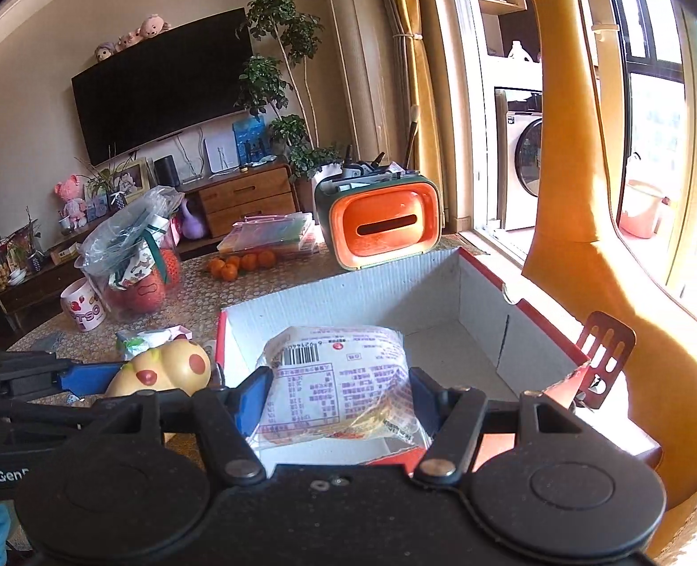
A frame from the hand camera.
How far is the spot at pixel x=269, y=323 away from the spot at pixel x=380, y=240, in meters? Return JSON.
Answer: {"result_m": 0.248}
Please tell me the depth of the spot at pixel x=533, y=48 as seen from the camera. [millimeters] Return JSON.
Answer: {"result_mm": 1390}
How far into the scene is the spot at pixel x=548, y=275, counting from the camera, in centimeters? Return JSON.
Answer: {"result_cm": 58.6}
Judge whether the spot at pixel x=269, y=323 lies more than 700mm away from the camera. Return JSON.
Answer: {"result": false}
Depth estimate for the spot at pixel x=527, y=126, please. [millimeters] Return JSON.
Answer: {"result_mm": 1430}
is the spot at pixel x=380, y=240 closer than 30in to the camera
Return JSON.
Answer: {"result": true}
